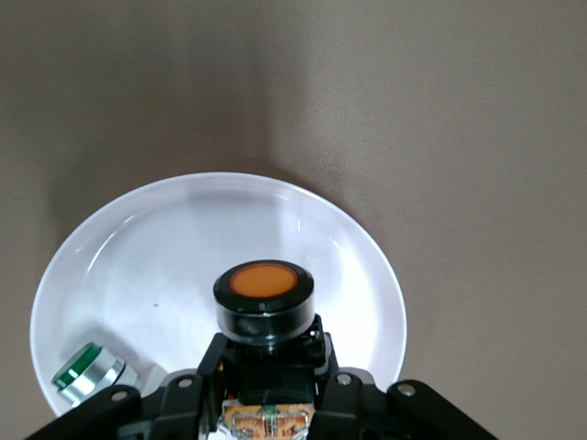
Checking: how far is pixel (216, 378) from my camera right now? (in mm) 128
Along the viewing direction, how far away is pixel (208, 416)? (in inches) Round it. 5
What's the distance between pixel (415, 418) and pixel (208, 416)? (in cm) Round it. 7
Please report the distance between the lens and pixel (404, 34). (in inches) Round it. 6
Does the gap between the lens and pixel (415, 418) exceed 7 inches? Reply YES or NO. NO
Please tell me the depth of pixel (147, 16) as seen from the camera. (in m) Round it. 0.15
